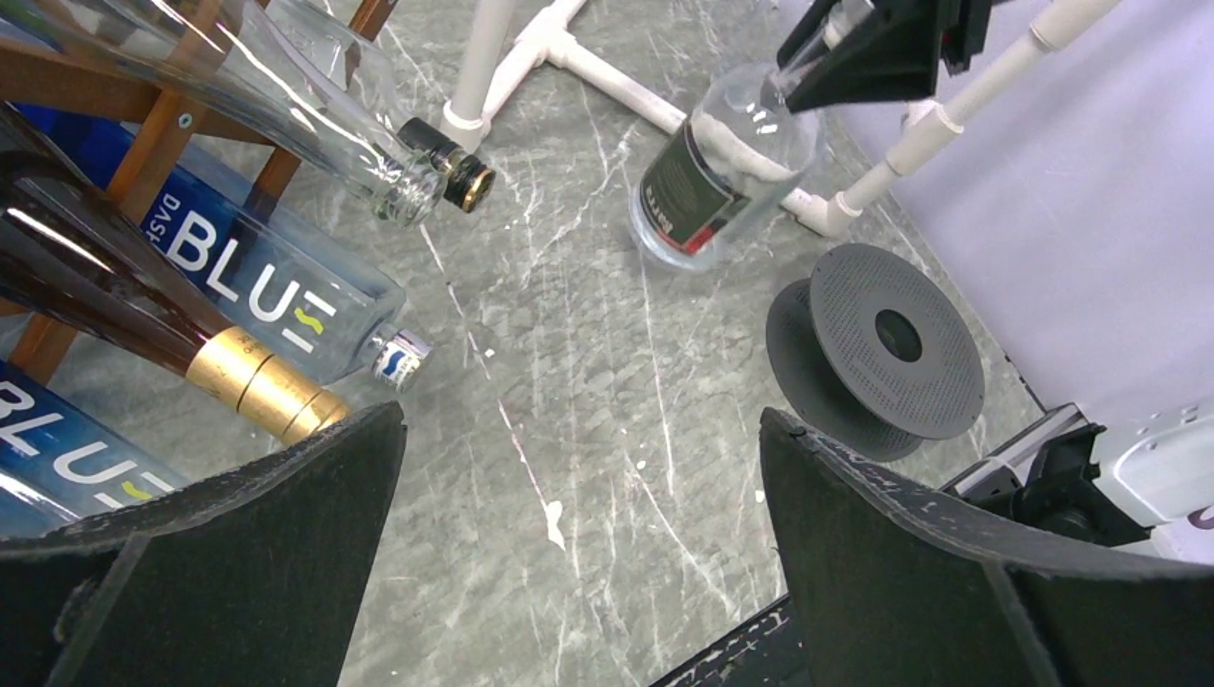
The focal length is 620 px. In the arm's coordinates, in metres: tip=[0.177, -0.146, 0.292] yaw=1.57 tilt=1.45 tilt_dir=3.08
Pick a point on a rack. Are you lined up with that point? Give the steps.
Rack: at (47, 79)
Going straight down, the gripper lands at: (409, 597)
Error right in the picture ≈ -0.181 m
Error up in the picture ≈ 0.138 m
Picture right, in the arm's axes = (cos(yaw), sin(yaw)) = (cos(1.57), sin(1.57)) = (0.001, 1.000)
Picture up, in the arm's axes = (-sin(yaw), cos(yaw)) = (-1.000, 0.001)
Move = error right × picture right + error up × picture up = -0.181 × (0.001, 1.000) + 0.138 × (-1.000, 0.001) = (-0.138, -0.181) m
Goal = tip + move = (0.177, -0.146) + (-0.138, -0.181) = (0.039, -0.327) m
Length of the move = √((-0.138)² + (-0.181)²) = 0.228 m
Lined up (within 0.02 m)? 0.228 ≥ 0.02, so no
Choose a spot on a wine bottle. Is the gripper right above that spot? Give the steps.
Wine bottle: at (86, 272)
Going straight down, the gripper lands at: (409, 597)
Error right in the picture ≈ -0.162 m
Error up in the picture ≈ 0.088 m
Picture right, in the arm's axes = (cos(yaw), sin(yaw)) = (cos(1.57), sin(1.57)) = (0.001, 1.000)
Picture up, in the arm's axes = (-sin(yaw), cos(yaw)) = (-1.000, 0.001)
Move = error right × picture right + error up × picture up = -0.162 × (0.001, 1.000) + 0.088 × (-1.000, 0.001) = (-0.088, -0.162) m
Goal = tip + move = (0.177, -0.146) + (-0.088, -0.162) = (0.089, -0.308) m
Length of the move = √((-0.088)² + (-0.162)²) = 0.184 m
Lined up (within 0.02 m)? 0.184 ≥ 0.02, so no
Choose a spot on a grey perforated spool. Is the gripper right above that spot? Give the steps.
Grey perforated spool: at (886, 394)
Going straight down, the gripper lands at: (409, 597)
Error right in the picture ≈ 0.349 m
Error up in the picture ≈ 0.172 m
Picture right, in the arm's axes = (cos(yaw), sin(yaw)) = (cos(1.57), sin(1.57)) = (0.001, 1.000)
Picture up, in the arm's axes = (-sin(yaw), cos(yaw)) = (-1.000, 0.001)
Move = error right × picture right + error up × picture up = 0.349 × (0.001, 1.000) + 0.172 × (-1.000, 0.001) = (-0.172, 0.349) m
Goal = tip + move = (0.177, -0.146) + (-0.172, 0.349) = (0.005, 0.203) m
Length of the move = √((-0.172)² + 0.349²) = 0.389 m
Lined up (within 0.02 m)? 0.389 ≥ 0.02, so no
